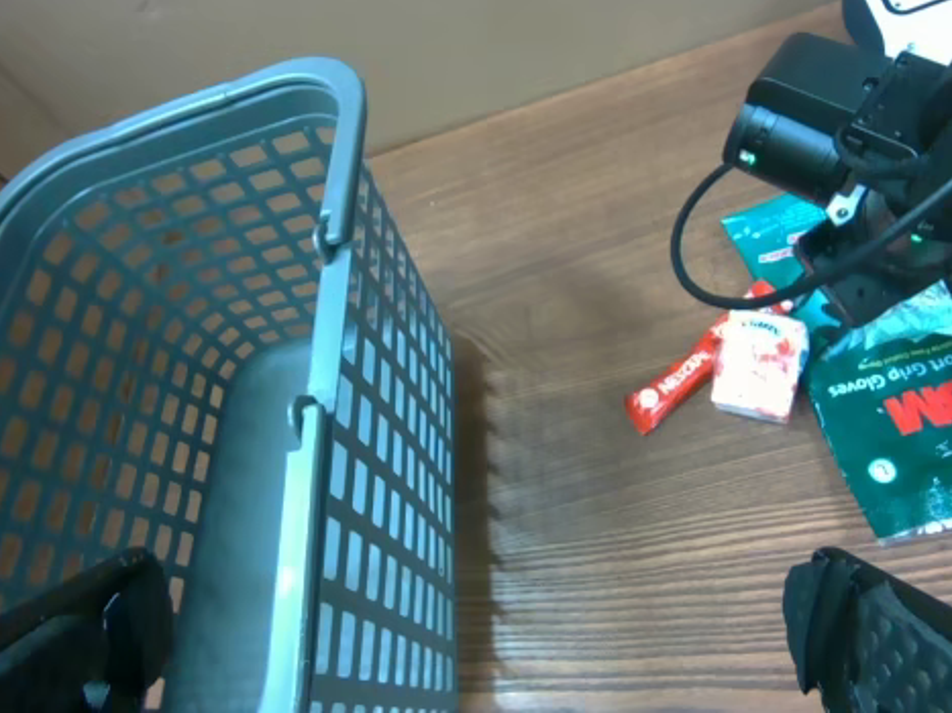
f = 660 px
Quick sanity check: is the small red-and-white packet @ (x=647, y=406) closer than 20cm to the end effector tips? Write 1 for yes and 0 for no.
0
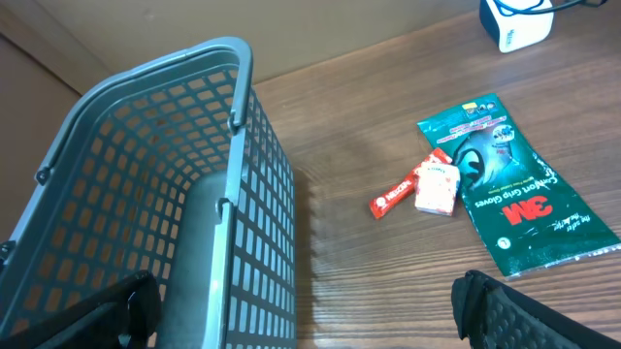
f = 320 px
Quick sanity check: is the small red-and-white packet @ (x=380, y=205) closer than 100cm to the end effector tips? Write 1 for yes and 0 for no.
1
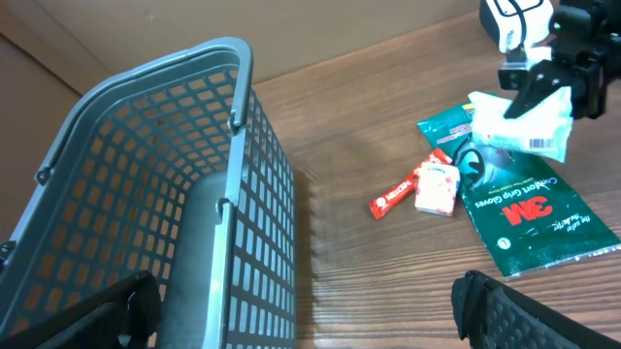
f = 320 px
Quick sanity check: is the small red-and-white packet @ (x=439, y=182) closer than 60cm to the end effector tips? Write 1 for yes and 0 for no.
1
